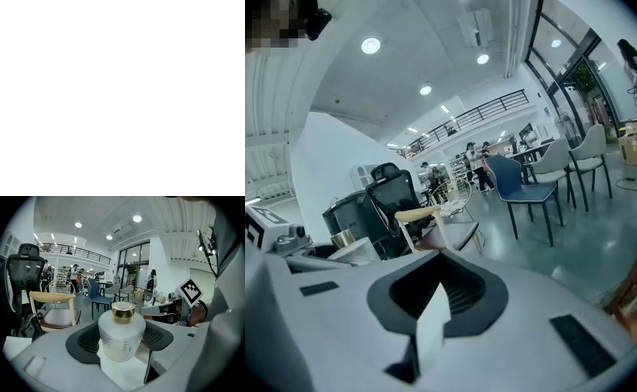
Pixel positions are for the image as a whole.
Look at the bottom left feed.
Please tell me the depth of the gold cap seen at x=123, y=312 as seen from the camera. 5.7 centimetres
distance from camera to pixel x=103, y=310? 153.6 centimetres
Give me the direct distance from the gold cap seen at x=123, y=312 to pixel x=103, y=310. 163.0 centimetres
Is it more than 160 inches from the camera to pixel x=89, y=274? yes
